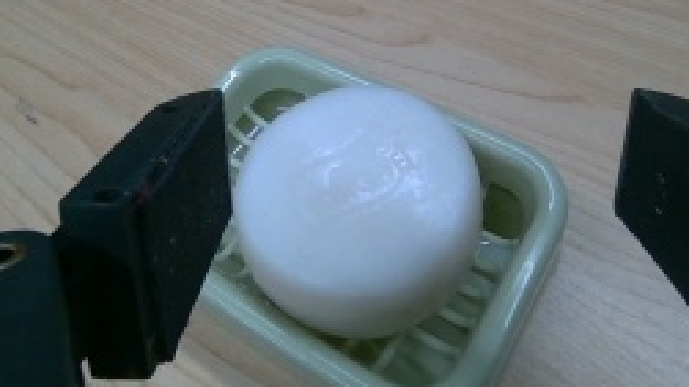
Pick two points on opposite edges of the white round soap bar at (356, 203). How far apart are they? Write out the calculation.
True span ≈ 6.5 cm
Endpoints: (356, 89), (356, 336)
Span in pixels = 336 - 89 = 247 px
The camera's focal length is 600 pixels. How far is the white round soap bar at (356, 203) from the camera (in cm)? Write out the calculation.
Distance = focal length * true span / span in pixels = 600 * 6.5 / 247 = 15.8 cm
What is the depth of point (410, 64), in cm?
24.2
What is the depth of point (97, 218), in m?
0.066
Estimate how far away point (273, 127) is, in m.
0.166
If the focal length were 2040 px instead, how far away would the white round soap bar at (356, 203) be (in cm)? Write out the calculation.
Distance = focal length * true span / span in pixels = 2040 * 6.5 / 247 = 53.7 cm
